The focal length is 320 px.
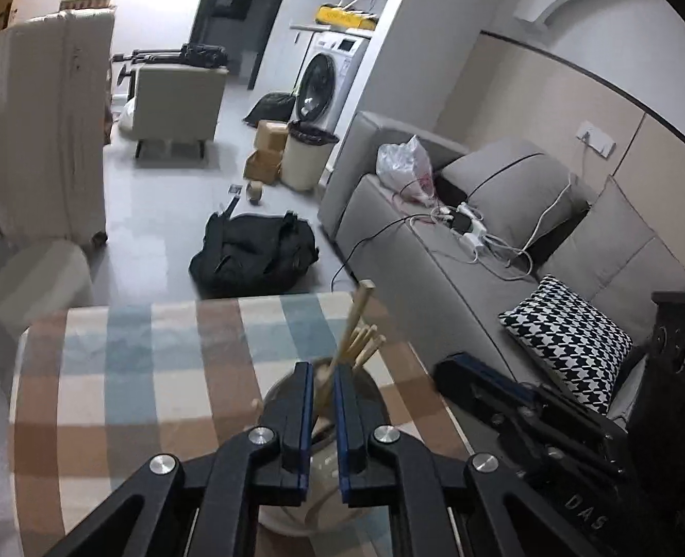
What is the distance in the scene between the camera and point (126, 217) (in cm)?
95.1

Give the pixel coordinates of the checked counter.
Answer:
(141, 358)

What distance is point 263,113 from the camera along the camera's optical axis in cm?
187.0

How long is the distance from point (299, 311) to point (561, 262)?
0.849 m

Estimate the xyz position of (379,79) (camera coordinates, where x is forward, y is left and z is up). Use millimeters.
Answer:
(1315, -193, 962)

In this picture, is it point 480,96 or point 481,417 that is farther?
point 480,96

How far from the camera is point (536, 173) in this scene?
88.7 cm

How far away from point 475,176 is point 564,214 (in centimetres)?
34.2

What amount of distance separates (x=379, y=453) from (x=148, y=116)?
63.38 inches

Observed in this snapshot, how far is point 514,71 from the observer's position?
1126mm

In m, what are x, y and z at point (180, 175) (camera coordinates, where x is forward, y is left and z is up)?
(1.267, 0.734, 0.484)

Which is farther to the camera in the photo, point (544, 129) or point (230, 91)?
point (230, 91)

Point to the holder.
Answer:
(321, 461)

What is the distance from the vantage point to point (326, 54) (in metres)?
1.509

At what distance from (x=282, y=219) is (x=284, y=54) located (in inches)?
94.73

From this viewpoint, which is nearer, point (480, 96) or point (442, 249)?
point (442, 249)

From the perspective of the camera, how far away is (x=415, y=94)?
143.5 centimetres

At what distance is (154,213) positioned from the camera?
40.32 inches

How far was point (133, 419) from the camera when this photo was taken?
261 millimetres
